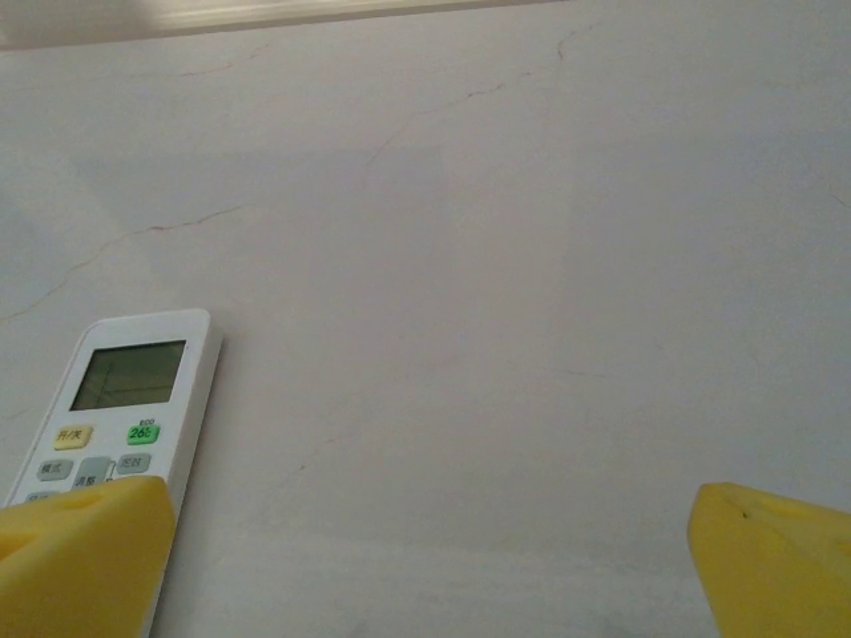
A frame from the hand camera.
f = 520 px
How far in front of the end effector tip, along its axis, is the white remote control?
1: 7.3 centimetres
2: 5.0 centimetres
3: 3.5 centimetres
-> 1
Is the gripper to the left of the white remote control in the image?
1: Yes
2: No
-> 2
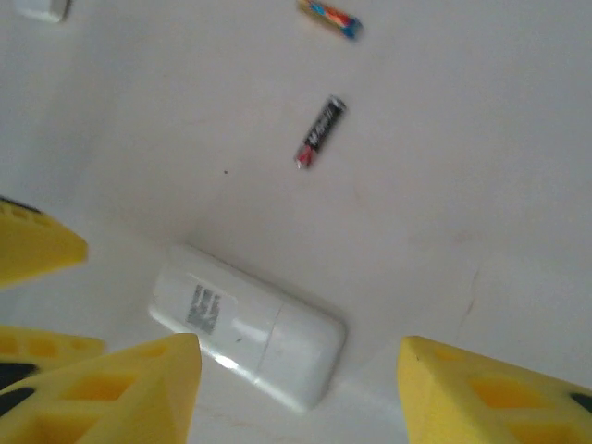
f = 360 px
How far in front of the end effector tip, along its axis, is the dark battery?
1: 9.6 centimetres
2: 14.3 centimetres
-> 2
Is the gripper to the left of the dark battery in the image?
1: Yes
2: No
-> 1
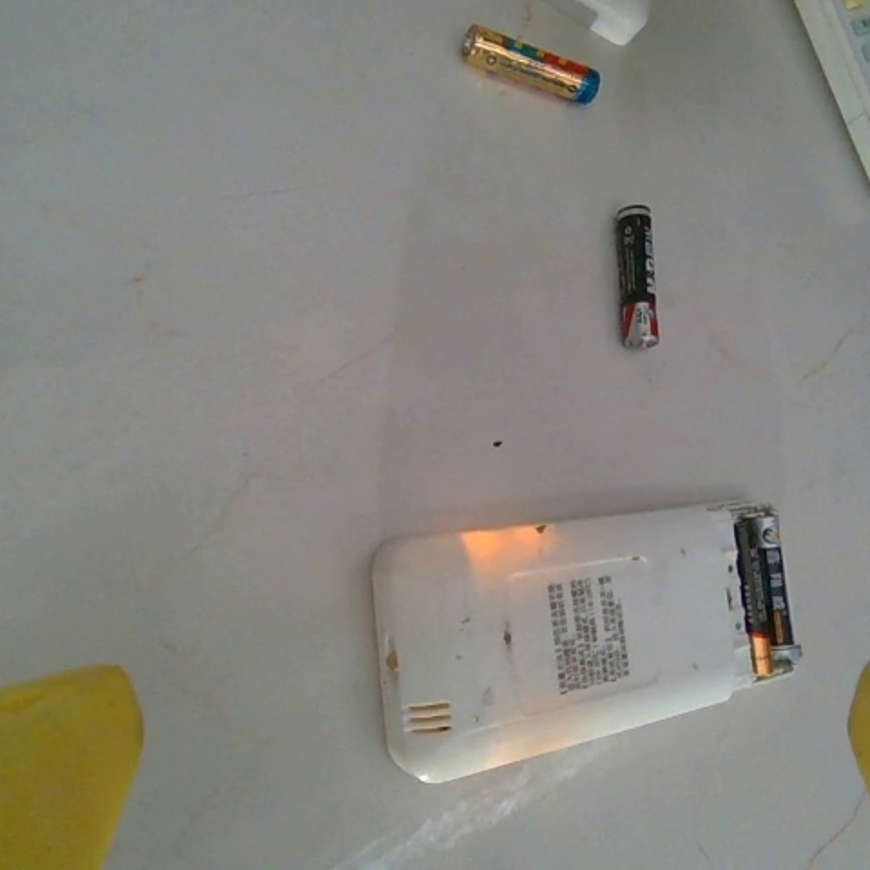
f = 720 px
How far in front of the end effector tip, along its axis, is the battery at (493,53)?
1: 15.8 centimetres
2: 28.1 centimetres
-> 1
